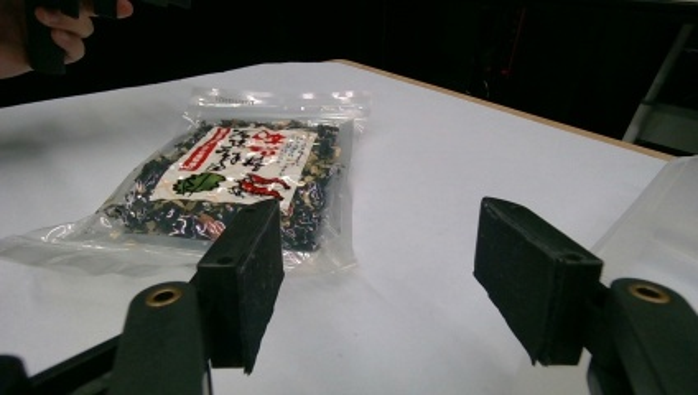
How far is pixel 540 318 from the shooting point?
7.3 centimetres

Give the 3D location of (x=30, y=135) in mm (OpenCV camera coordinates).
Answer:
(-312, -60, 348)

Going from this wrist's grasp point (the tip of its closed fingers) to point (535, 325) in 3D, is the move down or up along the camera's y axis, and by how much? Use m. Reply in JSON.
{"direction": "down", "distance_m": 0.020}

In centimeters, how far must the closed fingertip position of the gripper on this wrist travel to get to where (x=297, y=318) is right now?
9.9

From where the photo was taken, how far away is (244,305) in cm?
6.9

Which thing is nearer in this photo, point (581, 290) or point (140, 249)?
point (581, 290)

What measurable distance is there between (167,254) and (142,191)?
0.063 m

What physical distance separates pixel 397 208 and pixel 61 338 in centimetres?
20.9

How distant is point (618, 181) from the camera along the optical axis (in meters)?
0.307

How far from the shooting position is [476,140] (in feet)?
1.217

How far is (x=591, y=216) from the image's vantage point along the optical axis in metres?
0.264

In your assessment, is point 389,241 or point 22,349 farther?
point 389,241

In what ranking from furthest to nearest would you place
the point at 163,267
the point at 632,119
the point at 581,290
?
the point at 632,119, the point at 163,267, the point at 581,290

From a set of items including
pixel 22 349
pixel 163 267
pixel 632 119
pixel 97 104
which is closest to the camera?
pixel 22 349

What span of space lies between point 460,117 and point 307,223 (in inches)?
10.72

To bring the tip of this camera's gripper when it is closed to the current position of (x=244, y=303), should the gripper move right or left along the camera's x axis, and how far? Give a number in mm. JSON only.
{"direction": "left", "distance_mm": 29}

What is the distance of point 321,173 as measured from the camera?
275 mm

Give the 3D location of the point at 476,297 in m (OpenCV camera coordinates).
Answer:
(0.072, 0.056, 0.199)

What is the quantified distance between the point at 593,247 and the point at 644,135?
1532 millimetres

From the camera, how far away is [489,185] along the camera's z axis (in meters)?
0.298

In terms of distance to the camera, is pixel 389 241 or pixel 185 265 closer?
pixel 185 265

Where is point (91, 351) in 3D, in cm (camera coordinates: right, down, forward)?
(-4.4, 2.6, 6.1)

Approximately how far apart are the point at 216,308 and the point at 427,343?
0.439 feet

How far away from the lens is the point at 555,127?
0.405 metres

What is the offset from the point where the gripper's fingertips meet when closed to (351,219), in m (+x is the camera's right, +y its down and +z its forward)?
(-0.007, 0.009, 0.143)

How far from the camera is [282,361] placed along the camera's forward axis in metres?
0.165

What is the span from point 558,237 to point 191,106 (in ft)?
1.409
